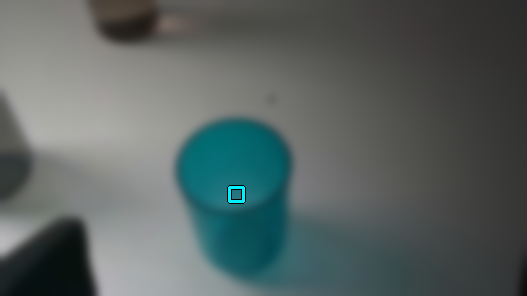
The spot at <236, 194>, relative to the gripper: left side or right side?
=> left
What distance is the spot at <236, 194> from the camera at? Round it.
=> 41 cm
